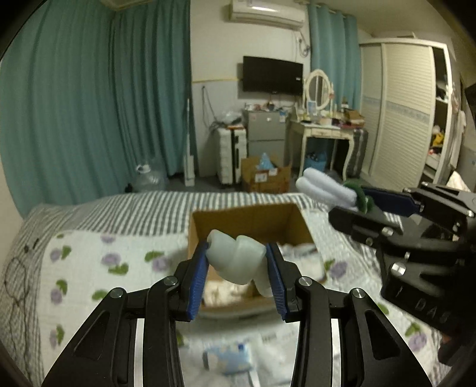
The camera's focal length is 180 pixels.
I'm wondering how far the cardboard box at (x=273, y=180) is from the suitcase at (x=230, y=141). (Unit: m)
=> 0.53 metres
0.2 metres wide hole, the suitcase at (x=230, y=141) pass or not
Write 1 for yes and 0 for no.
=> 0
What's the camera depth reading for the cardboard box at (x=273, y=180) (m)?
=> 1.58 metres
